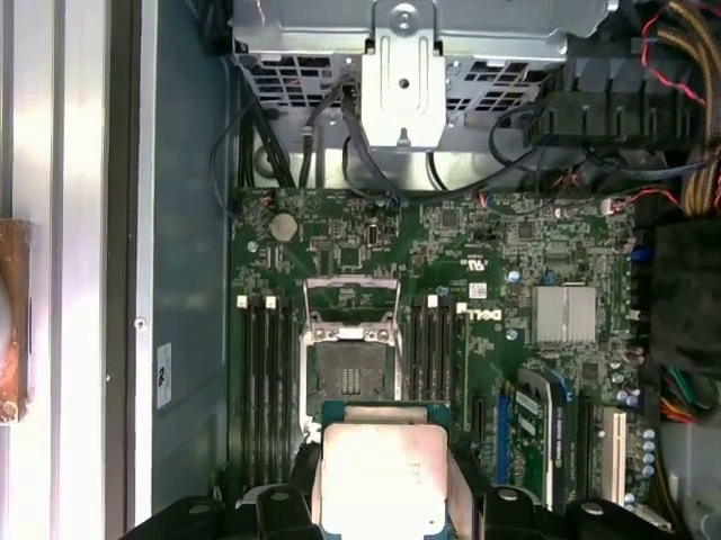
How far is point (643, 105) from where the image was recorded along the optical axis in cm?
26.1

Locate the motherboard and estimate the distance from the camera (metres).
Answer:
[518, 260], 0.336 metres

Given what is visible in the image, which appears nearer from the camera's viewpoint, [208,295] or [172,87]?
[172,87]

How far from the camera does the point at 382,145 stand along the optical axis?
25.4 cm

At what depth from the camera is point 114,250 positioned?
181mm

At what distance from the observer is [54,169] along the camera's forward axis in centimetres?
35.0

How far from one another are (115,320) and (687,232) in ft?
1.079

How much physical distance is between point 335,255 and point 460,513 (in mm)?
228

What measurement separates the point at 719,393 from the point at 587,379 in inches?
3.15

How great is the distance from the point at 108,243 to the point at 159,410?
8.6 cm

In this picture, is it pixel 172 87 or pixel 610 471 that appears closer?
pixel 172 87

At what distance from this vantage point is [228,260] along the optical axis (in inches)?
12.95

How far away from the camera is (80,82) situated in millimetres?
351

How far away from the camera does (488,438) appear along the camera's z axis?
334 mm

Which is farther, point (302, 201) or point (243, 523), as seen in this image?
point (302, 201)

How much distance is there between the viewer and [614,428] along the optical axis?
32.3 cm

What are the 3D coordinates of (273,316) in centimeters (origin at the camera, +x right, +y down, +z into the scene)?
(-6.3, 3.0, 32.9)

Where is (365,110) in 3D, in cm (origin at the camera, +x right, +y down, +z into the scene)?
(0.4, -9.3, 25.2)
